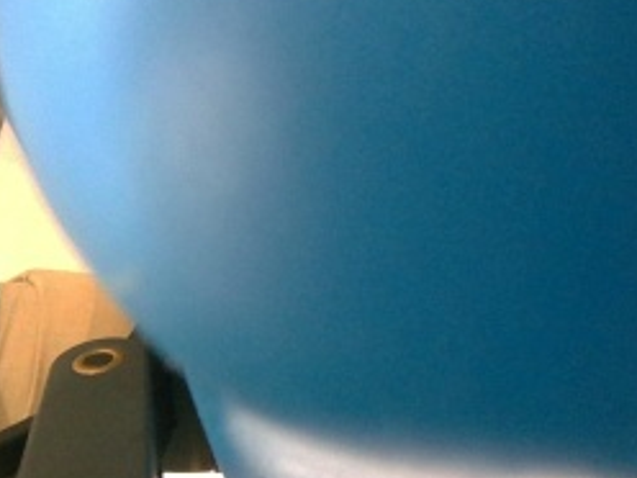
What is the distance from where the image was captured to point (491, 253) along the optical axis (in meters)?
0.05

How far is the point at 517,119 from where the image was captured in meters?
0.04

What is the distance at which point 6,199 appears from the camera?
1176mm

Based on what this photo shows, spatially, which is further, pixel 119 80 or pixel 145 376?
pixel 145 376

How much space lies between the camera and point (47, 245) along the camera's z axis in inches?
43.30

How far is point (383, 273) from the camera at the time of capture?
0.05m

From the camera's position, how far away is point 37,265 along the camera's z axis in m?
1.08

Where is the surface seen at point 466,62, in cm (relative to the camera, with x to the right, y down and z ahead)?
(1.1, -1.3, 4.2)

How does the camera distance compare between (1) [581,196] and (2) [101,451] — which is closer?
(1) [581,196]

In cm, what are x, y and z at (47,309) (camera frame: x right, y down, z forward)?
(-20.4, 5.3, 42.5)

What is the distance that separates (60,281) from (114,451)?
0.43 meters

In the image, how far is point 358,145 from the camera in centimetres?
4.6

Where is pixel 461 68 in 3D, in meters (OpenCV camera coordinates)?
(0.011, -0.013, 0.042)

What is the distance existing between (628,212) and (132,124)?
44 millimetres

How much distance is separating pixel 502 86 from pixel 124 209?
0.121ft

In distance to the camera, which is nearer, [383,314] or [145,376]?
[383,314]

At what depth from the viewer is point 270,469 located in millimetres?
78

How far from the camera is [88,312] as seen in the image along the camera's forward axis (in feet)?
1.43
